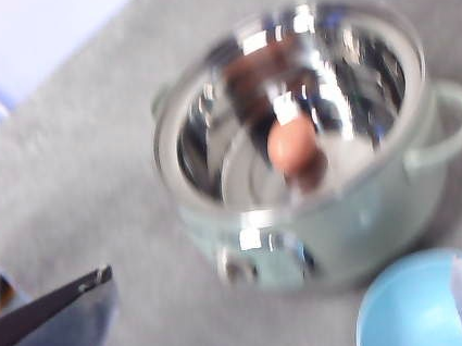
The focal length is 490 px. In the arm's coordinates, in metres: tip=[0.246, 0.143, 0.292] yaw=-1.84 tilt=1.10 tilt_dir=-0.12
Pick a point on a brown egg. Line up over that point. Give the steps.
Brown egg: pixel (291, 139)
Where the gripper would land: below the image
Offset right in the image: about -0.051 m
Offset up in the image: about 0.249 m
Image right, in the arm's axes = (cos(yaw), sin(yaw)) = (cos(-1.84), sin(-1.84)) = (-0.266, -0.964)
Image up, in the arm's axes = (-sin(yaw), cos(yaw)) = (0.964, -0.266)
Move = offset right * image right + offset up * image up = -0.051 * (-0.266, -0.964) + 0.249 * (0.964, -0.266) = (0.254, -0.017) m
New position = tip + move = (0.246, 0.143) + (0.254, -0.017) = (0.500, 0.126) m
Distance to move = sqrt(0.254^2 + (-0.017)^2) = 0.255 m
Lined up before the move (within 0.02 m)? 0.255 >= 0.02, so no
